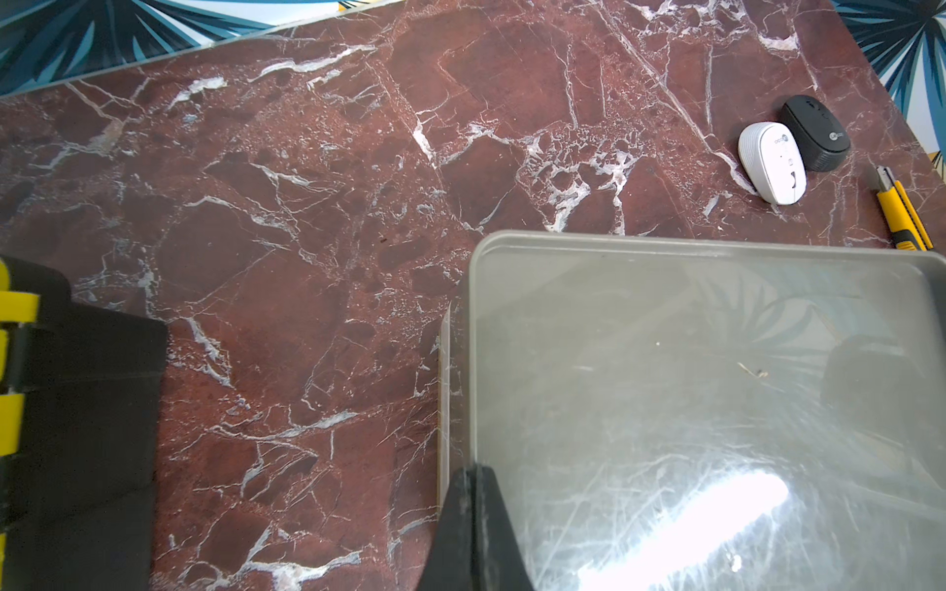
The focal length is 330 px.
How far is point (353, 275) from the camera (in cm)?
31.2
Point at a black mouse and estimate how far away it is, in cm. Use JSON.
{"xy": [816, 134], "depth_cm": 39.7}
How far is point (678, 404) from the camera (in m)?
0.13
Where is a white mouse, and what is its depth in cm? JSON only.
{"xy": [772, 162], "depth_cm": 37.9}
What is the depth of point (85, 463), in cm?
19.9
